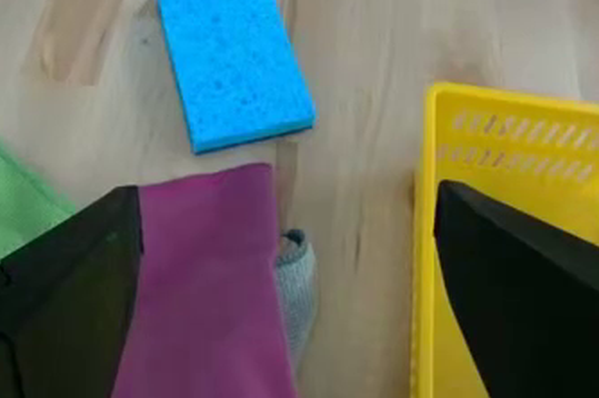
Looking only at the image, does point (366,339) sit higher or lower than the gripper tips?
Lower.
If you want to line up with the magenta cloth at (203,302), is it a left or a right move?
Left.
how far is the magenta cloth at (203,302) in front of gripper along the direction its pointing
7 centimeters.
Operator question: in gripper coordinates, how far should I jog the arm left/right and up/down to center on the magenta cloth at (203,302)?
Left by 3 centimeters, down by 8 centimeters.
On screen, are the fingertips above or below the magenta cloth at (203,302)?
Above.
